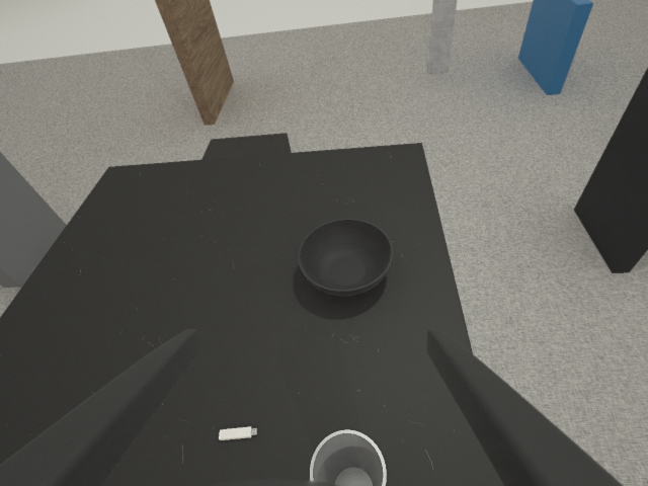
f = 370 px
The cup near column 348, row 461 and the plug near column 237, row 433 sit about 0.15 metres from each other.
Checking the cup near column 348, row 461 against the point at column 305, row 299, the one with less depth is the cup near column 348, row 461.
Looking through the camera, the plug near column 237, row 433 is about 0.46 metres away.
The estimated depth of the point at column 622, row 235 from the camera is 1.51 metres.
